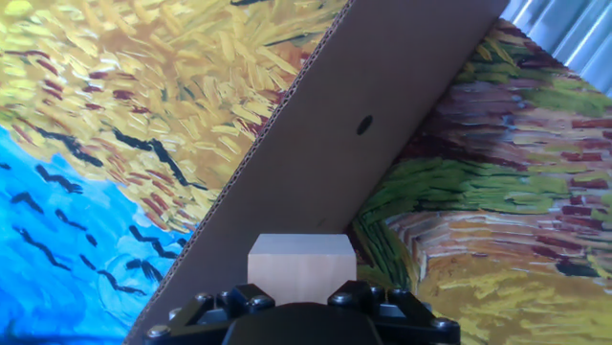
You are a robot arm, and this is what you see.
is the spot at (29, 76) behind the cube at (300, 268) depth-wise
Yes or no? Yes
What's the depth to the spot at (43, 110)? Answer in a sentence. From the lens, the spot at (43, 110) is about 21.7 in away.
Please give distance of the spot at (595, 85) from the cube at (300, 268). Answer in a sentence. From the spot at (595, 85) to the cube at (300, 268) it is 19.8 in.
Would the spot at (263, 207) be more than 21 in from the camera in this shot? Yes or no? No
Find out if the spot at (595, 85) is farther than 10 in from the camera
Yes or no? Yes
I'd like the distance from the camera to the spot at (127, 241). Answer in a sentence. The range from the camera to the spot at (127, 241) is 22.3 in.
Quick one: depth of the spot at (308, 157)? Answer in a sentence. The picture puts the spot at (308, 157) at a depth of 13.9 in.
